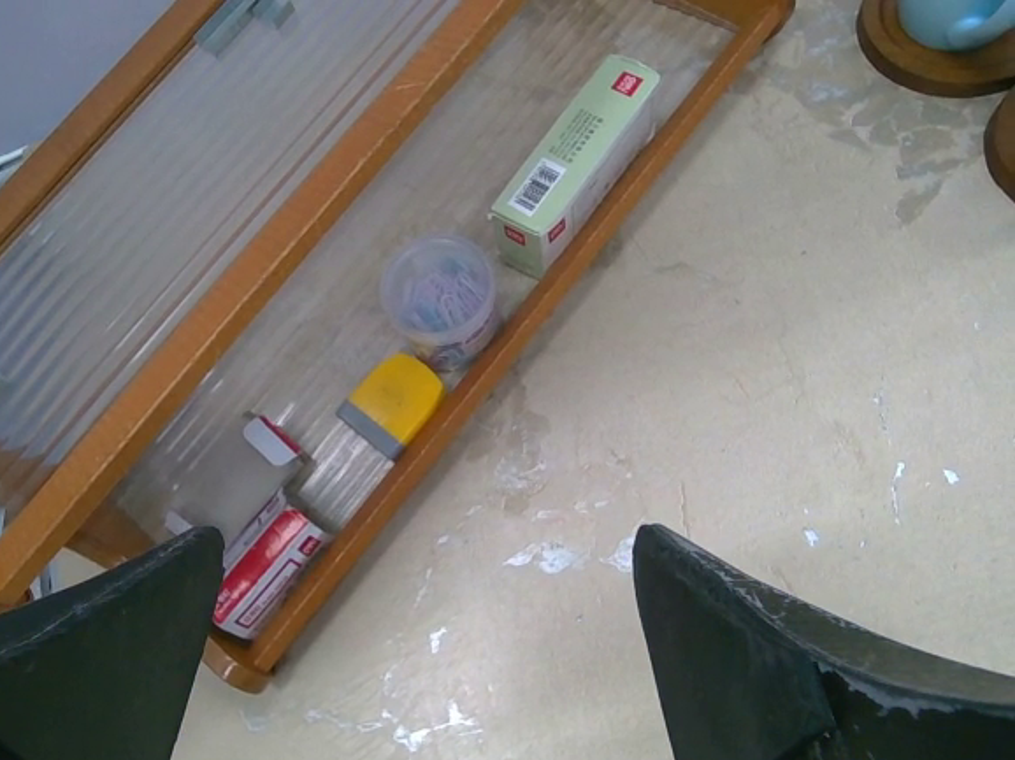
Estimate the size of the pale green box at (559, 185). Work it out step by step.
True size ≈ 12.5 cm
Endpoints: (504, 258), (650, 69)
Size in the image = √((650 - 504)² + (258 - 69)²) = 239 px
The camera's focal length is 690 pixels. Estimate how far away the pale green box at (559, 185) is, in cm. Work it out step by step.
Depth = focal length · true size / size in the image = 690 · 12.5 / 239 = 36.1 cm
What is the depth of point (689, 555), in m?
0.120
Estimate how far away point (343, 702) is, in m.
0.353
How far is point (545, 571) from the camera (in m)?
0.352
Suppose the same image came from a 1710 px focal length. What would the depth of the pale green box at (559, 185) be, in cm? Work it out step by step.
Depth = focal length · true size / size in the image = 1710 · 12.5 / 239 = 89.4 cm
